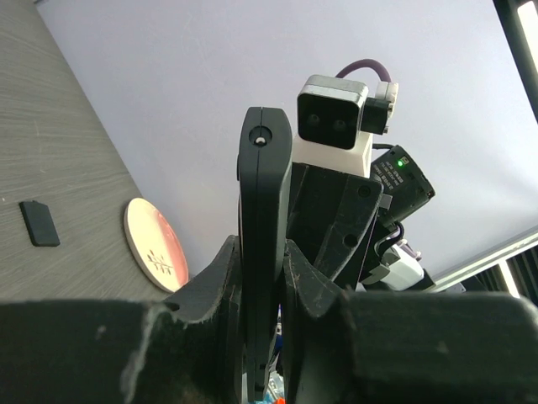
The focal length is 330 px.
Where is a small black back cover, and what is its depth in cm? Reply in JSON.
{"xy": [39, 223], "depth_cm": 39.1}
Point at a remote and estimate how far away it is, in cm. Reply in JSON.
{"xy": [265, 194], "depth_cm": 8.6}
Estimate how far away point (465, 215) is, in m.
0.83
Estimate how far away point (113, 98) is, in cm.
73.8
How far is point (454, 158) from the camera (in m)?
0.80
